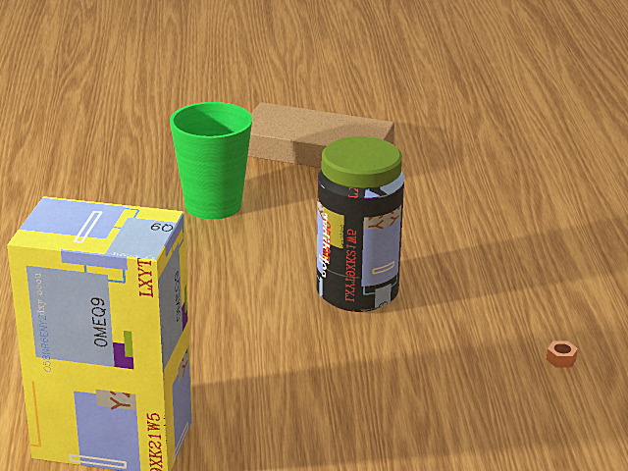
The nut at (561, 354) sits 40 inches from the camera.
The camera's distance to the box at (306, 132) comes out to 51 inches.
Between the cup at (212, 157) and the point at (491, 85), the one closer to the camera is the cup at (212, 157).
